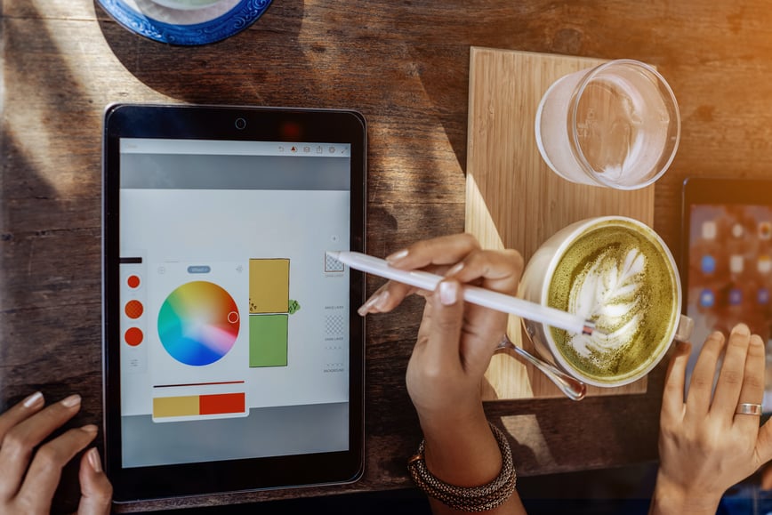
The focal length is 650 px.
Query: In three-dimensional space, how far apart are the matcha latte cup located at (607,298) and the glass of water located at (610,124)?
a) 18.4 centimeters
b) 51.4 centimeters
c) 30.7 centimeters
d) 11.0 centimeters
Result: d) 11.0 centimeters
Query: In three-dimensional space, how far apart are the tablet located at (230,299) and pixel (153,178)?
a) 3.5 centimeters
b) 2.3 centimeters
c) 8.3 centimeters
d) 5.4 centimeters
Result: c) 8.3 centimeters
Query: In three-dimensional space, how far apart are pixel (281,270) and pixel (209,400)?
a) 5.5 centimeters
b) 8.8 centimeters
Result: b) 8.8 centimeters
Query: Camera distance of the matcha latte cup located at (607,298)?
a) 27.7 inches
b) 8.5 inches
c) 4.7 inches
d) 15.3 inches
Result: d) 15.3 inches
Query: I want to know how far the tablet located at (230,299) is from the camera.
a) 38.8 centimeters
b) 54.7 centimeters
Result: a) 38.8 centimeters
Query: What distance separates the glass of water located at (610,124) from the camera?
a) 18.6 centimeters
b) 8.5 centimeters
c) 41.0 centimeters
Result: c) 41.0 centimeters
